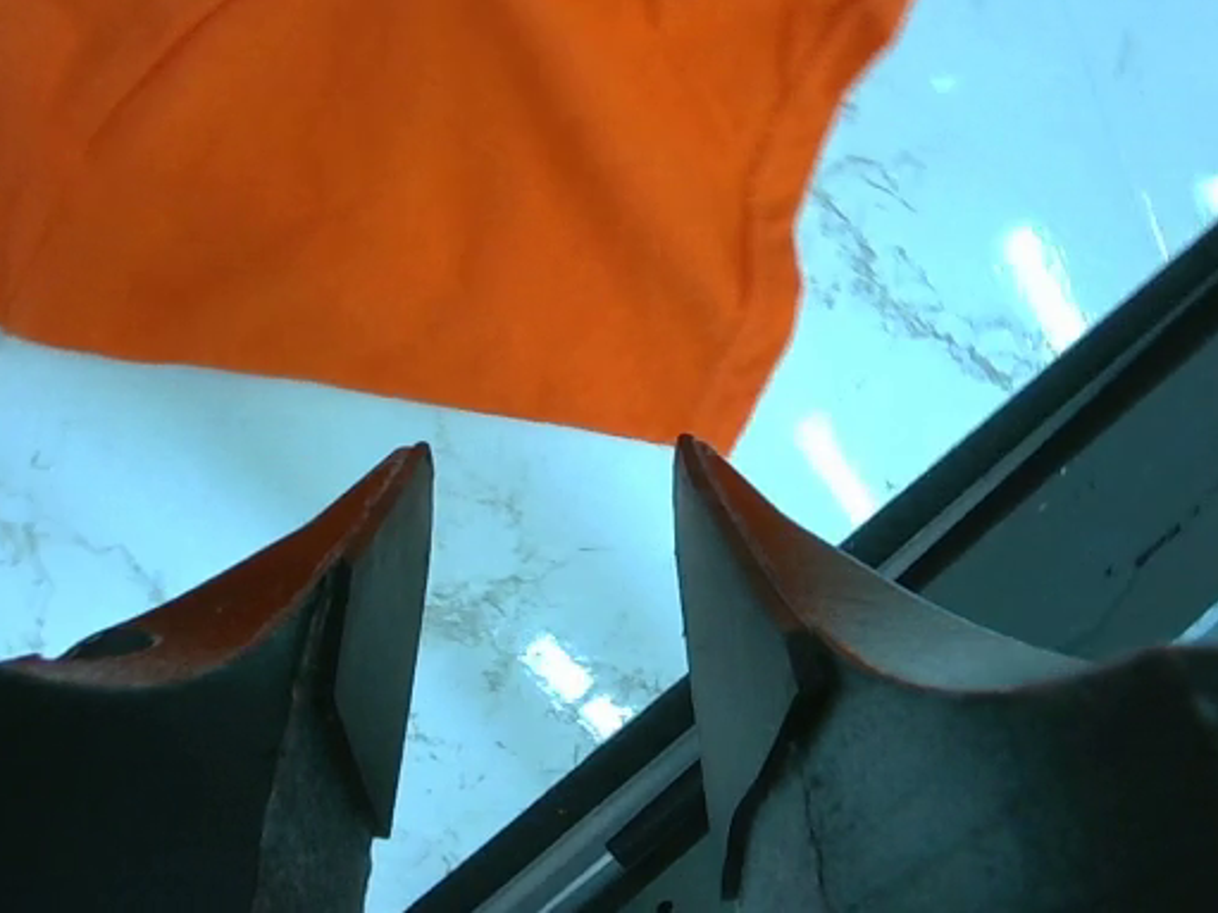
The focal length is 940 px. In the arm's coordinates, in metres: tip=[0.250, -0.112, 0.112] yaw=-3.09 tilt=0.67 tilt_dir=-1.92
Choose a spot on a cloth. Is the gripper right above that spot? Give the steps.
Cloth: pixel (420, 84)
Where the gripper would land: (435, 316)
Gap right in the picture: about -0.002 m
Gap up in the picture: about 0.058 m
Picture right, in the arm's axes = (cos(yaw), sin(yaw)) = (cos(-3.09), sin(-3.09)) = (-0.999, -0.052)
Picture up, in the arm's axes = (-sin(yaw), cos(yaw)) = (0.052, -0.999)
Move = gap right * picture right + gap up * picture up = -0.002 * (-0.999, -0.052) + 0.058 * (0.052, -0.999) = (0.005, -0.058) m
Goal = tip + move = (0.250, -0.112) + (0.005, -0.058) = (0.255, -0.170) m
Length of the move = sqrt(0.005^2 + (-0.058)^2) = 0.058 m
Lined up (within 0.02 m)? 0.058 >= 0.02, so no
